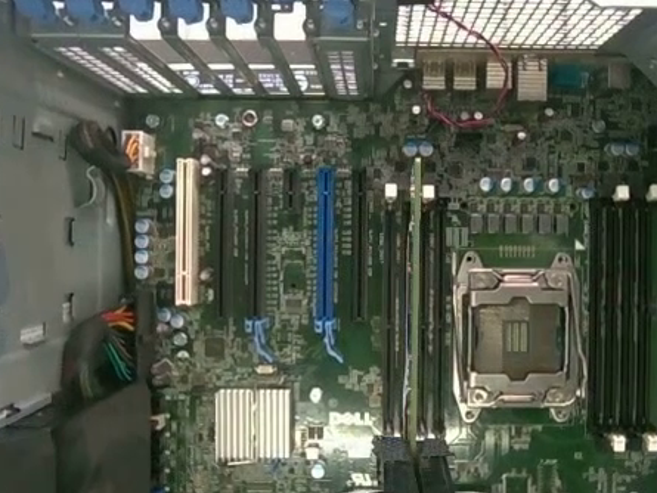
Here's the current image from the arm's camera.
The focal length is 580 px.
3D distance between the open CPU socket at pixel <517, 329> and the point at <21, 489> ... 26.0 cm
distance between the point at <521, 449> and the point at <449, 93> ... 22.1 cm
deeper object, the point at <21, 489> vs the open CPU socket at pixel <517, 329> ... The open CPU socket at pixel <517, 329>
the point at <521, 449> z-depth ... 34.6 cm
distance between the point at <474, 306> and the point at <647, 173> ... 13.5 cm
